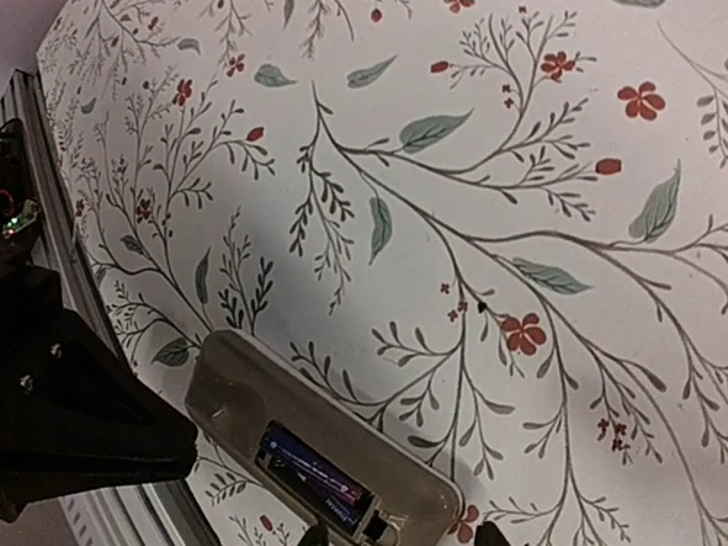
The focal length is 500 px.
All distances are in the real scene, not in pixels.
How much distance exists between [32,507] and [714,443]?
48.3 cm

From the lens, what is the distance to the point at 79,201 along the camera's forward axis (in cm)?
33.5

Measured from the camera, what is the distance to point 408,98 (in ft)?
0.66

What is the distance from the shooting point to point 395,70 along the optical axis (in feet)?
0.68

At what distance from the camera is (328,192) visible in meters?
0.21

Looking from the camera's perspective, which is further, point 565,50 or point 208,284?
point 208,284

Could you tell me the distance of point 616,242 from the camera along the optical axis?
153 millimetres

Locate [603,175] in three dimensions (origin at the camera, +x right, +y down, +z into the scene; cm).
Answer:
(8.3, -3.5, 15.8)

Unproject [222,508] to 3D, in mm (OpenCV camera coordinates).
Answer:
(-73, 118, 225)

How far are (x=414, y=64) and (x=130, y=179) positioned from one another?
20.2 cm

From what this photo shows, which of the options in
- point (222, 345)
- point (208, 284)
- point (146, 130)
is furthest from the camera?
point (146, 130)

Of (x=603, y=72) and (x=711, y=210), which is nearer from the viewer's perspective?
(x=711, y=210)

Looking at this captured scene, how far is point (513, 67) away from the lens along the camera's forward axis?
0.18 m

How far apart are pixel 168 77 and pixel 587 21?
255mm

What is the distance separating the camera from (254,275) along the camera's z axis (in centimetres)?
23.0

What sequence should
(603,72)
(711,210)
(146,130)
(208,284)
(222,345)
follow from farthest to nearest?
(146,130) > (208,284) > (222,345) > (603,72) > (711,210)

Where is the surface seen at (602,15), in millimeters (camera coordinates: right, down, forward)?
(93, -103, 163)

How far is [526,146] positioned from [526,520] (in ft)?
0.45

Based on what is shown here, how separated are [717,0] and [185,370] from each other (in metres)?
0.30

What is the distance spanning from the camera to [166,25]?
0.31 m

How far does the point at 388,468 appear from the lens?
0.17 meters

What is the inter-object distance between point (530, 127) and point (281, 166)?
0.12m
